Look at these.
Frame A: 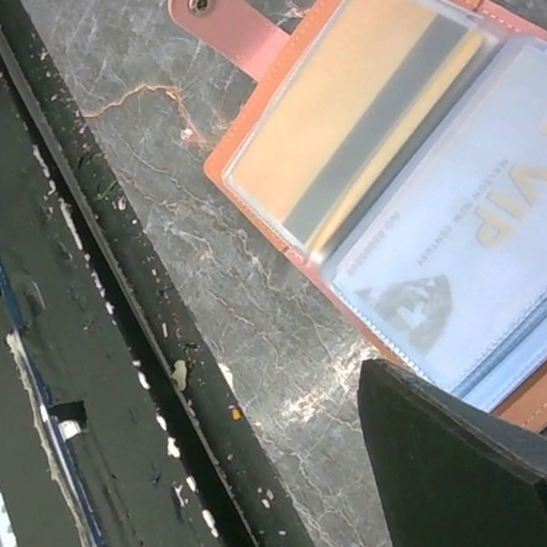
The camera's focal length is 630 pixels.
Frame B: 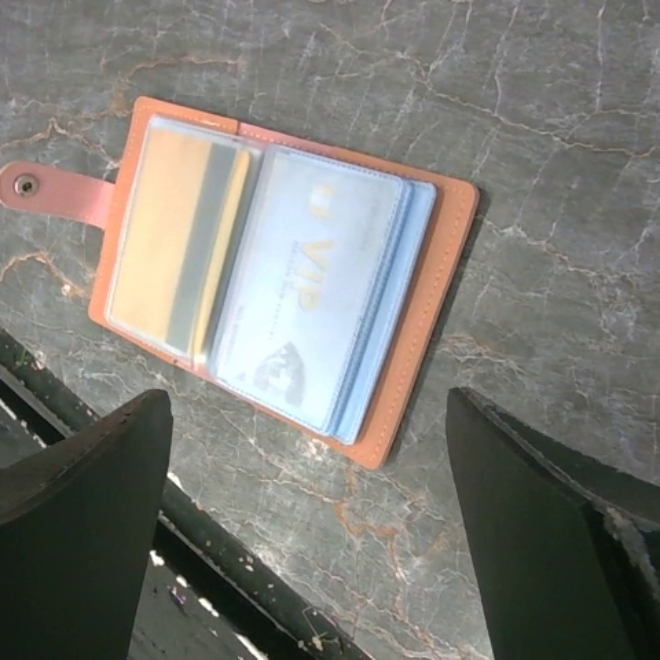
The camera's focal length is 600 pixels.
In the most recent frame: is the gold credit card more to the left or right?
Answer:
left
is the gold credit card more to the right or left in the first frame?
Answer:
right
